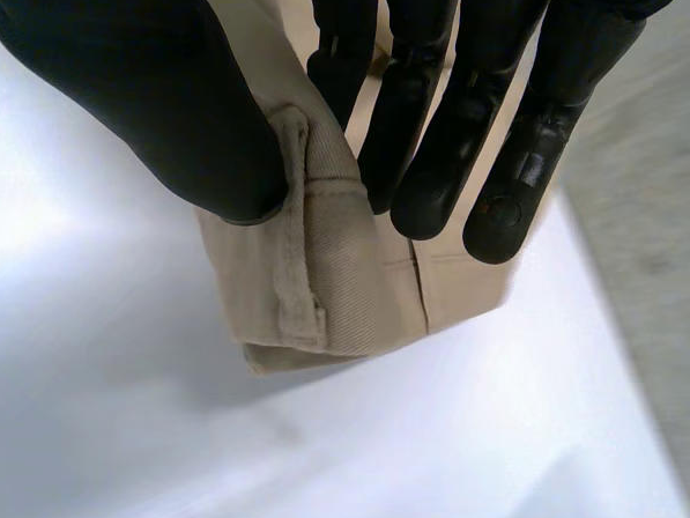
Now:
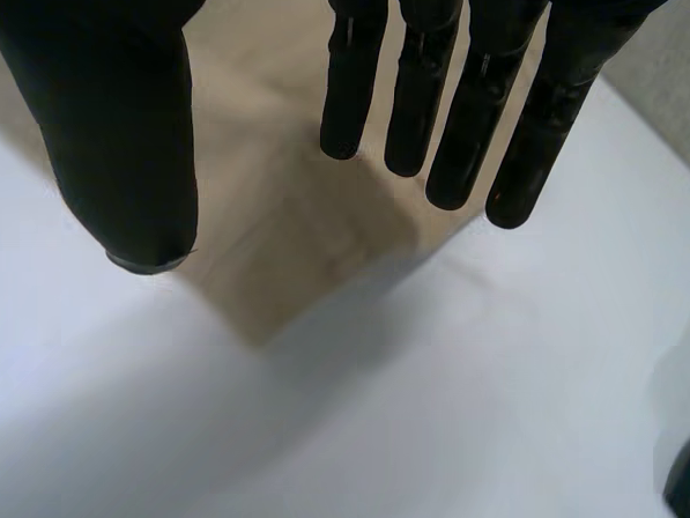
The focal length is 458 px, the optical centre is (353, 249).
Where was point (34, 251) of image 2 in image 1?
out of view
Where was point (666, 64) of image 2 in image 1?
[617, 197]
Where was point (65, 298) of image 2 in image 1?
out of view
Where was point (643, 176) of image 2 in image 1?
[551, 311]
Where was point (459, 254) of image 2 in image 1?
[277, 397]
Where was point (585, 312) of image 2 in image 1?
[407, 484]
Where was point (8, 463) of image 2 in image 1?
out of view
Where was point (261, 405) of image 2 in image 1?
out of view
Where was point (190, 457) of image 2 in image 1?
out of view
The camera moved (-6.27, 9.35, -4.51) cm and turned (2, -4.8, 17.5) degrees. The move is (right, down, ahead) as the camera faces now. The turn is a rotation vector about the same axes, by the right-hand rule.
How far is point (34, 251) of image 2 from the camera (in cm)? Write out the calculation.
Match in image 1: out of view, so can't triangulate
Depth ≈ 18.4 cm
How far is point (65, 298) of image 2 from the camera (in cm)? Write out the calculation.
Match in image 1: out of view, so can't triangulate
Depth ≈ 18.0 cm
